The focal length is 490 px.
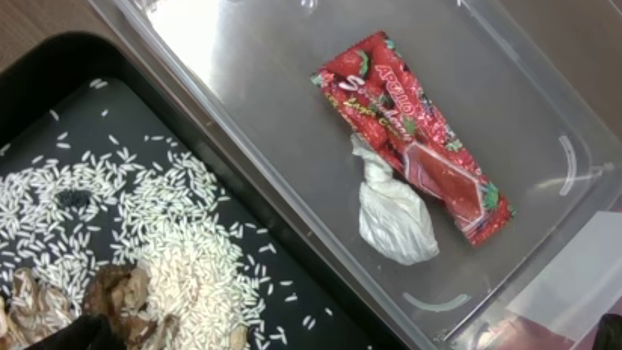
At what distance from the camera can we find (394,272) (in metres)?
0.284

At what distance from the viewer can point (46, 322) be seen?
268mm

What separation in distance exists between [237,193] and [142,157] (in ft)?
0.184

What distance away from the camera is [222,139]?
0.917ft

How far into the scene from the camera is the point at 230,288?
0.278 metres

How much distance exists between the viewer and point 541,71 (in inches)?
11.99

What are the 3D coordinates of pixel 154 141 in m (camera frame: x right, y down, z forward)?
(-0.087, -0.019, 0.285)

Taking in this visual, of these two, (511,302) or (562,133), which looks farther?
(562,133)

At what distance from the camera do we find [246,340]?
0.275 metres

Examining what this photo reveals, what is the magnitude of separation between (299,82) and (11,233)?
0.175 m

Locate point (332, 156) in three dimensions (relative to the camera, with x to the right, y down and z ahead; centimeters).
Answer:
(1.3, -1.1, 29.0)

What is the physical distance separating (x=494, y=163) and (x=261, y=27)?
16.5cm

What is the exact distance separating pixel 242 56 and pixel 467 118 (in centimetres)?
14.3

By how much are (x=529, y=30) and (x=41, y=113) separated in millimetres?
292

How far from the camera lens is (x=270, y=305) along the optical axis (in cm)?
27.9

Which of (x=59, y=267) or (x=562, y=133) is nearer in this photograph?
(x=59, y=267)

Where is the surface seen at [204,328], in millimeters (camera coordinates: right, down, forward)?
(-57, 83, 273)

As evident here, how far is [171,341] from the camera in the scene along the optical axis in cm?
26.9

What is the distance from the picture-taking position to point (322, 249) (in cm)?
27.8

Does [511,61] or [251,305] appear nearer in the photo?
[251,305]

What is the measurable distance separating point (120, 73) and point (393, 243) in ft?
0.583
